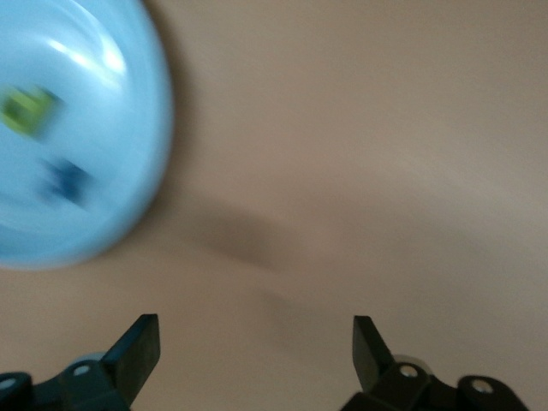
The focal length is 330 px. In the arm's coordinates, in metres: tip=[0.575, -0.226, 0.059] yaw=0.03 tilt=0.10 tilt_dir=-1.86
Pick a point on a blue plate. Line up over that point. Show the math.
Blue plate: pixel (94, 136)
Spot straight below the gripper: (264, 281)
Gap right in the image: about -0.104 m
Gap up in the image: about 0.101 m
Image right, in the arm's axes = (cos(yaw), sin(yaw)) = (cos(0.03), sin(0.03)) = (1.000, 0.030)
Image up, in the arm's axes = (-sin(yaw), cos(yaw)) = (-0.030, 1.000)
Move = gap right * image right + gap up * image up = -0.104 * (1.000, 0.030) + 0.101 * (-0.030, 1.000) = (-0.107, 0.098) m
Goal = tip + move = (0.575, -0.226) + (-0.107, 0.098) = (0.468, -0.128) m
Distance to move = sqrt((-0.107)^2 + 0.098^2) = 0.145 m
Lined up before the move (within 0.02 m)? 0.145 >= 0.02, so no
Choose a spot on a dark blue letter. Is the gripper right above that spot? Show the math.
Dark blue letter: pixel (66, 181)
Spot straight below the gripper: (264, 281)
Gap right in the image: about -0.127 m
Gap up in the image: about 0.073 m
Image right, in the arm's axes = (cos(yaw), sin(yaw)) = (cos(0.03), sin(0.03)) = (1.000, 0.030)
Image up, in the arm's axes = (-sin(yaw), cos(yaw)) = (-0.030, 1.000)
Move = gap right * image right + gap up * image up = -0.127 * (1.000, 0.030) + 0.073 * (-0.030, 1.000) = (-0.129, 0.069) m
Goal = tip + move = (0.575, -0.226) + (-0.129, 0.069) = (0.446, -0.157) m
Distance to move = sqrt((-0.129)^2 + 0.069^2) = 0.146 m
Lined up (within 0.02 m)? 0.146 >= 0.02, so no
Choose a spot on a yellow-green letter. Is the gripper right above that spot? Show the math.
Yellow-green letter: pixel (28, 110)
Spot straight below the gripper: (264, 281)
Gap right in the image: about -0.142 m
Gap up in the image: about 0.117 m
Image right, in the arm's axes = (cos(yaw), sin(yaw)) = (cos(0.03), sin(0.03)) = (1.000, 0.030)
Image up, in the arm's axes = (-sin(yaw), cos(yaw)) = (-0.030, 1.000)
Move = gap right * image right + gap up * image up = -0.142 * (1.000, 0.030) + 0.117 * (-0.030, 1.000) = (-0.146, 0.113) m
Goal = tip + move = (0.575, -0.226) + (-0.146, 0.113) = (0.429, -0.113) m
Distance to move = sqrt((-0.146)^2 + 0.113^2) = 0.185 m
Lined up (within 0.02 m)? 0.185 >= 0.02, so no
